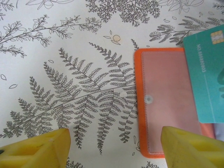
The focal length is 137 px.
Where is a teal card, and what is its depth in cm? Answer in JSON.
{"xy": [206, 78], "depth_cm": 12.4}
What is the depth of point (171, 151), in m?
0.08
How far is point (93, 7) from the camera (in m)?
0.14
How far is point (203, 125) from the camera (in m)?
0.13
